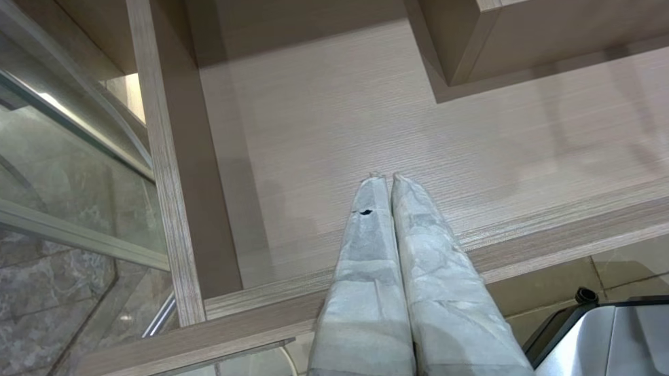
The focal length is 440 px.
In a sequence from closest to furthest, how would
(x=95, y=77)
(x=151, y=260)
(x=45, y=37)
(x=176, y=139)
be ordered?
1. (x=176, y=139)
2. (x=45, y=37)
3. (x=95, y=77)
4. (x=151, y=260)

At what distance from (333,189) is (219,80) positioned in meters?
0.15

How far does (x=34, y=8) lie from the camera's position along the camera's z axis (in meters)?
0.35

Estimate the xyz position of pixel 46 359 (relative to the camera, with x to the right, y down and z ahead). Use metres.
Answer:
(-0.363, 0.217, 0.554)

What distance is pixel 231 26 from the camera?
0.45 metres

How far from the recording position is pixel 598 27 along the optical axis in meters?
0.40

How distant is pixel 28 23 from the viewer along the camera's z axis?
0.34m

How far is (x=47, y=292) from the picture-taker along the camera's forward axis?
1.911 ft

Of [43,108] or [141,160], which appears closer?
[43,108]

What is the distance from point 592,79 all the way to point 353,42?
24.0 centimetres

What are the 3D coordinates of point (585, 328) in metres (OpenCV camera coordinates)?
(0.231, 0.129, 0.391)

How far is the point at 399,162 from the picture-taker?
405 millimetres

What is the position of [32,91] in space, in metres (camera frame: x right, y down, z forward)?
(-0.247, -0.079, 0.371)

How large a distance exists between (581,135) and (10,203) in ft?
1.56

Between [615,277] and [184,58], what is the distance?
1.953 feet

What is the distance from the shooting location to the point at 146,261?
1.565 ft

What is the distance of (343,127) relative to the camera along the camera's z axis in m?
0.41

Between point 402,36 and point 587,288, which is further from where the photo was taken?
point 587,288

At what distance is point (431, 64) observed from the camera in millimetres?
431

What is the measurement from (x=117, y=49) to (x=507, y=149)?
393mm

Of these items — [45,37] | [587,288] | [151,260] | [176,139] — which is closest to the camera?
[176,139]

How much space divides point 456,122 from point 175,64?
0.25 m
